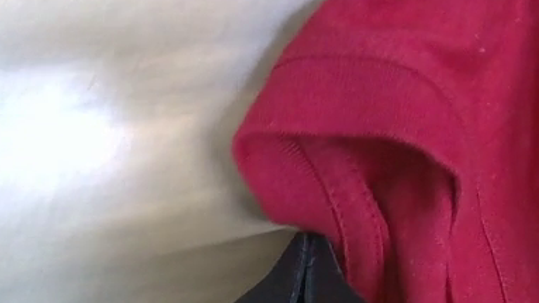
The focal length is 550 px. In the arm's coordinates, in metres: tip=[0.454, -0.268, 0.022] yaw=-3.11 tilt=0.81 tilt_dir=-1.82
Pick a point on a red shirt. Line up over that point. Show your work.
Red shirt: pixel (520, 117)
Going straight down, the gripper lands at: (307, 246)
Gap right in the picture ~ 0.063 m
Gap up in the picture ~ 0.034 m
Picture right, in the arm's axes = (cos(yaw), sin(yaw)) = (cos(-3.11), sin(-3.11)) = (-1.000, -0.032)
Picture up, in the arm's axes = (-sin(yaw), cos(yaw)) = (0.032, -1.000)
Move = gap right * picture right + gap up * picture up = 0.063 * (-1.000, -0.032) + 0.034 * (0.032, -1.000) = (-0.062, -0.036) m
Target = tip + move = (0.454, -0.268) + (-0.062, -0.036) = (0.392, -0.304) m
Distance to move = sqrt((-0.062)**2 + (-0.036)**2) = 0.072 m
Lined up to begin with (within 0.02 m)? 0.072 >= 0.02, so no
